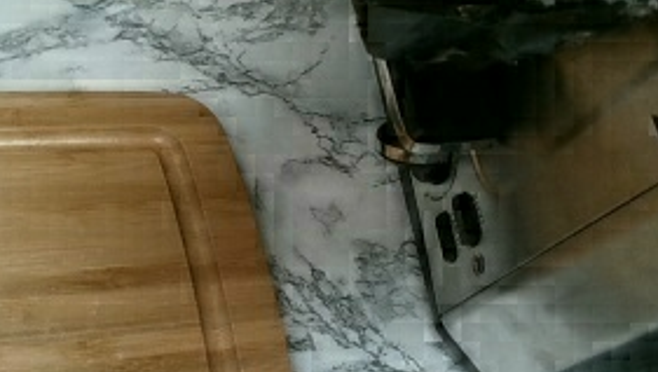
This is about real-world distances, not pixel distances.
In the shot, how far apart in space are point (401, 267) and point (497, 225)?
76mm

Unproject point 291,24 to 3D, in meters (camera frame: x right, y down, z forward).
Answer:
(-0.016, -0.068, 0.307)

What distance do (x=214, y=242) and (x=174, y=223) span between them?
1.5cm

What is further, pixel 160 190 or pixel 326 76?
pixel 326 76

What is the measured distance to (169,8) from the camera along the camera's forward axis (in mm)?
296

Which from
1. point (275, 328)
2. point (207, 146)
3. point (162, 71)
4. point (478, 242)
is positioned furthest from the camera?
point (162, 71)

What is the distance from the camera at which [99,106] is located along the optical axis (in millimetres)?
252

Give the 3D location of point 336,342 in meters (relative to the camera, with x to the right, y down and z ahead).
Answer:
(0.003, 0.056, 0.257)

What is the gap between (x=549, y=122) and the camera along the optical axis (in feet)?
0.578

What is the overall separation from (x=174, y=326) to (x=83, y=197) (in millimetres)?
53

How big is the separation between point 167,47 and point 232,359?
0.130 m

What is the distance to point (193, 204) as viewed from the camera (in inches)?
9.75

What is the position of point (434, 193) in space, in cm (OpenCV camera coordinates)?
(3.5, 0.2, 23.8)

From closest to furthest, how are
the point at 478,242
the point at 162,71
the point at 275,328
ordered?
1. the point at 478,242
2. the point at 275,328
3. the point at 162,71

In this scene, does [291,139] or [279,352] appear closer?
[279,352]

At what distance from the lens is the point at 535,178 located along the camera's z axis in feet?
0.607

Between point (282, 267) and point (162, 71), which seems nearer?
point (282, 267)

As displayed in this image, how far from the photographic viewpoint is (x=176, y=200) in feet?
0.810

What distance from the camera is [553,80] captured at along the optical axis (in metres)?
0.173

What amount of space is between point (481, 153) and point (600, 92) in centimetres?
5.5

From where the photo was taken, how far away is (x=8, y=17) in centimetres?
27.8

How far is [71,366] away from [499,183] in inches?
5.42

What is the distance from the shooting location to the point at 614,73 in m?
0.153
